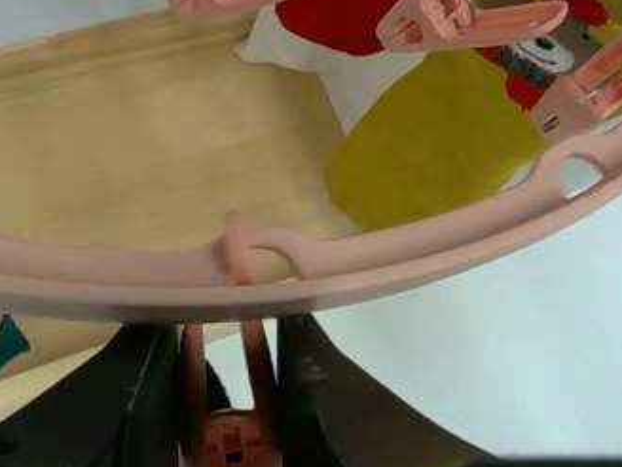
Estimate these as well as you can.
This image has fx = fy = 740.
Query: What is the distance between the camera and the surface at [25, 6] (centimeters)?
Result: 55.9
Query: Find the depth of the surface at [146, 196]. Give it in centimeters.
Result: 53.4
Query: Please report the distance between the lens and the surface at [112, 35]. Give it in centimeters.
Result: 51.7
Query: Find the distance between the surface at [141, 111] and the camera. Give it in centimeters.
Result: 55.3
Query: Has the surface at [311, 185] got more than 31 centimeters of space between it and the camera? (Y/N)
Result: Y.
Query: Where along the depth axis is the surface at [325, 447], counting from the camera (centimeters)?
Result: 7.6
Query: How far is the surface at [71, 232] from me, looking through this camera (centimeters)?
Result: 50.9
